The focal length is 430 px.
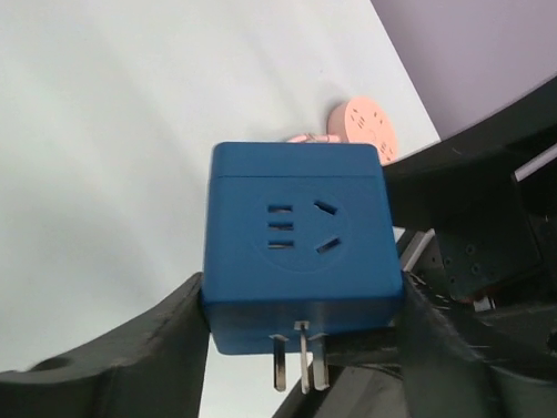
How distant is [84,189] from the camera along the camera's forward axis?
0.32m

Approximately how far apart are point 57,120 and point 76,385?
0.31 metres

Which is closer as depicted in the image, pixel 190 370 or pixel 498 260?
pixel 190 370

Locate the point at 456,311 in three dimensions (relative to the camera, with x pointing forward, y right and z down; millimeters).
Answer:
(101, 43, 25)

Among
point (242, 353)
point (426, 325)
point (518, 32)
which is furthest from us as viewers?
point (518, 32)

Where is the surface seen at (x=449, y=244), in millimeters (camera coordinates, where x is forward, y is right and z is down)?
(203, 83, 17)

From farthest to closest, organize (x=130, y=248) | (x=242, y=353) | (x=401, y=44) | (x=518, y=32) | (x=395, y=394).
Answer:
(x=401, y=44) > (x=518, y=32) > (x=395, y=394) > (x=130, y=248) > (x=242, y=353)

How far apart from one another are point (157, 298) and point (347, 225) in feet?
0.79

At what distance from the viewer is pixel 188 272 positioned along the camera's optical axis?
0.36 m

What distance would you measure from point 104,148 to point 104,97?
0.141 feet

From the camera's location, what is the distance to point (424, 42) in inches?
27.90

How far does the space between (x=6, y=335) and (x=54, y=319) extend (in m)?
0.03

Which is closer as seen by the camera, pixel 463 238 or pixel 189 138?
pixel 463 238

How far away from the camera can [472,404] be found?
0.07 m

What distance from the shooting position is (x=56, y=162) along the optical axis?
316mm

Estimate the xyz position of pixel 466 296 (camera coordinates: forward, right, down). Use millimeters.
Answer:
(190, 86, 40)

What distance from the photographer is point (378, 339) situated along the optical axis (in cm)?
14.1

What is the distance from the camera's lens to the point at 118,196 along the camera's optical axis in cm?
33.8

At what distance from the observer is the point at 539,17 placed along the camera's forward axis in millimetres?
602

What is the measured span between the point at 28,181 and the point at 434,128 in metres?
0.61

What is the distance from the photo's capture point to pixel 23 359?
27.2cm

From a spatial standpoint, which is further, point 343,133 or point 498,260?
point 343,133

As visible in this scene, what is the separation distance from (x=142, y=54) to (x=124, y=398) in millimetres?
361
